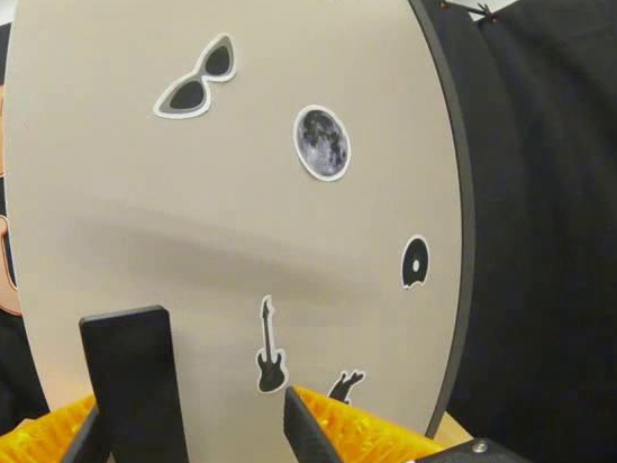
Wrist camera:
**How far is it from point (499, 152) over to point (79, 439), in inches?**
39.5 inches

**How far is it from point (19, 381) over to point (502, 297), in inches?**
48.2 inches

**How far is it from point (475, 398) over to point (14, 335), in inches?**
47.6 inches

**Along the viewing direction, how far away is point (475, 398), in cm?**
86.1 centimetres

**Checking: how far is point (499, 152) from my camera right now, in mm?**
844 millimetres

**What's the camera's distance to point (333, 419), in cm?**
12.2 centimetres

